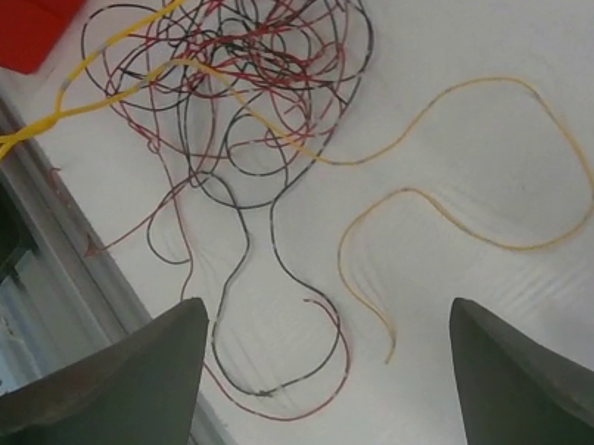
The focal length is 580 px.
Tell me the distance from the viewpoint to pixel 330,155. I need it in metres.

Approximately 0.345 metres.

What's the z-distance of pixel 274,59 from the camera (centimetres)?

Approximately 37.6 centimetres.

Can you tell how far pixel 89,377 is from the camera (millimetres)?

Approximately 96 millimetres.

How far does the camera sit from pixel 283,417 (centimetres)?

Approximately 33.1 centimetres.

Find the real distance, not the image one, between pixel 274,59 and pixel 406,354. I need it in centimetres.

Approximately 20.2 centimetres.

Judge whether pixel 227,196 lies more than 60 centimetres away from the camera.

Nope.

